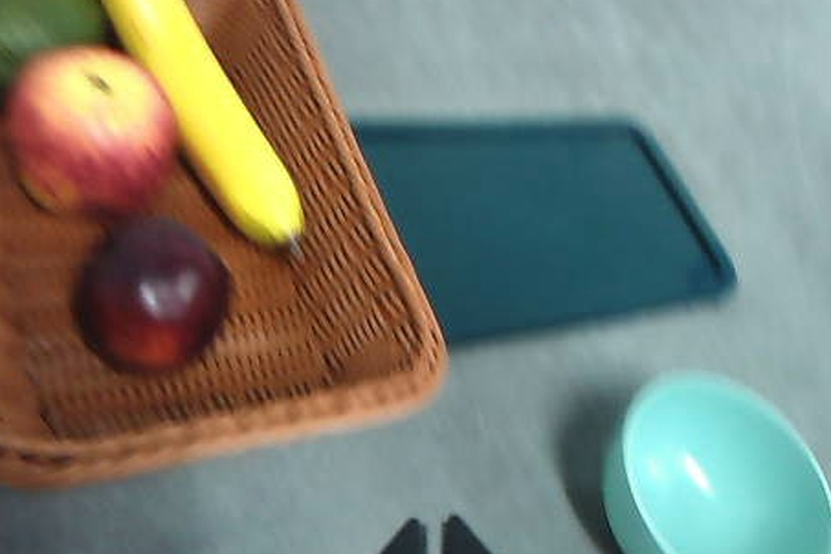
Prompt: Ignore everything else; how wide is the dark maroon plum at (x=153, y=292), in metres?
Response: About 0.056 m across.

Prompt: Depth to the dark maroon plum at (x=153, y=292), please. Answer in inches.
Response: Roughly 12.9 in.

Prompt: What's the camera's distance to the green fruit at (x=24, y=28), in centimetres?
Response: Depth: 37.9 cm.

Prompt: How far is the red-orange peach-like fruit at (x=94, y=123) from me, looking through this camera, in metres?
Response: I'd estimate 0.349 m.

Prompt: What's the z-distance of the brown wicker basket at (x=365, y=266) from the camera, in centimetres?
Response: 39.6 cm.

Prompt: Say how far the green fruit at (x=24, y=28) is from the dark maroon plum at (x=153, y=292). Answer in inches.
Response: Around 6.0 in, point to point.

